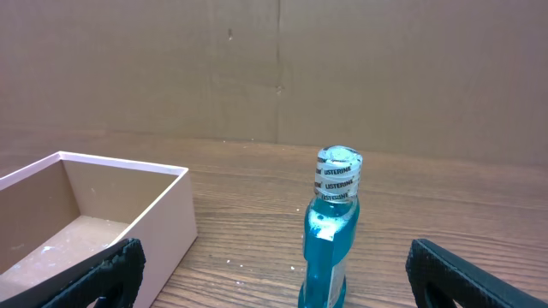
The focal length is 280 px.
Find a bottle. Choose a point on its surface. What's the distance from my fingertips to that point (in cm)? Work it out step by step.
Where the fingertips would meet: at (271, 254), depth ~ 9.5 cm
Bottle: at (330, 235), depth ~ 18.6 cm
Ahead = object depth - fingertip depth = 18.6 - 9.5 = 9.1 cm
Right of the fingertips ~ 3.9 cm
Down from the fingertips ~ 2.1 cm
Total distance = sqrt(ahead**2 + right**2 + down**2) = sqrt(9.1**2 + 3.9**2 + 2.1**2) = 10.1 cm
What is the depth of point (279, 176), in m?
0.509
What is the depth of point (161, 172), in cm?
33.0
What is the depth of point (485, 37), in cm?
47.9
